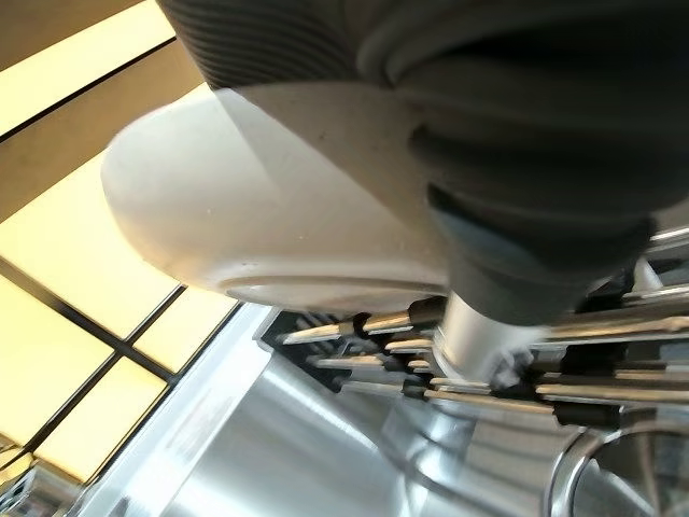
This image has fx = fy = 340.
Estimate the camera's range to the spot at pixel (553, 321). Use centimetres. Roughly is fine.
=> 8cm.
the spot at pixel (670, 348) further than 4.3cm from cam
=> Yes.
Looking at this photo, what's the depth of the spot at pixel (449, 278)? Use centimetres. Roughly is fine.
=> 9cm.
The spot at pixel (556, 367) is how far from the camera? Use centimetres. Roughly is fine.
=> 12cm.
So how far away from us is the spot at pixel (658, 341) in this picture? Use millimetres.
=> 106mm.
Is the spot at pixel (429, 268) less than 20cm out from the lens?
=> Yes.
